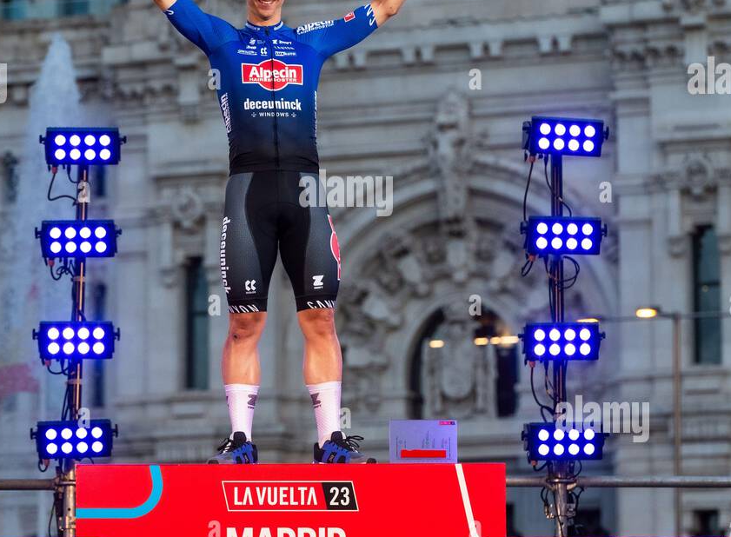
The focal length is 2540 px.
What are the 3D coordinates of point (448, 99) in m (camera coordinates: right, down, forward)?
(1.64, -3.33, 49.91)

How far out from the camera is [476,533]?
12.8 m

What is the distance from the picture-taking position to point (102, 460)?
49.8 meters

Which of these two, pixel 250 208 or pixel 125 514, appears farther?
pixel 250 208

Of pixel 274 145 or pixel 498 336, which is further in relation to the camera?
pixel 498 336

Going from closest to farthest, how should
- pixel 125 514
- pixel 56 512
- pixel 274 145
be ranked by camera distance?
pixel 125 514 → pixel 274 145 → pixel 56 512

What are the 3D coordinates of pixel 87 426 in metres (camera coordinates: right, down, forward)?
(-2.58, 1.46, 23.53)

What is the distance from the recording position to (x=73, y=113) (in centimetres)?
5235

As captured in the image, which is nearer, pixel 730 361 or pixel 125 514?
pixel 125 514

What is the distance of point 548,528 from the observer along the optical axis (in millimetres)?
47504

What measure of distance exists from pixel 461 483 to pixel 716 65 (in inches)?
1416

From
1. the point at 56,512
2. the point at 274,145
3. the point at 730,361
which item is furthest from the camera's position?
the point at 730,361

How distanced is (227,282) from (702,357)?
33.3 metres

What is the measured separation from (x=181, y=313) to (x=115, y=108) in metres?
4.74

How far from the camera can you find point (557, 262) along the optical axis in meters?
20.6

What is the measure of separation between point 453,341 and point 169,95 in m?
7.76

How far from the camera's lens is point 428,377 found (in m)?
50.8

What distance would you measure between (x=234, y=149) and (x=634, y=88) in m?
33.7

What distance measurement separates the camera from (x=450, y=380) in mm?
50518

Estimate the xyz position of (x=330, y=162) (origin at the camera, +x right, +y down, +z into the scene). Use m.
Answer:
(-0.70, -2.15, 51.25)

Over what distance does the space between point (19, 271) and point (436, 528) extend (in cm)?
4140

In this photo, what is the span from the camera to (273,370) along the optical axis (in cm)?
5030

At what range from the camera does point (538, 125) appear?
21.6 m
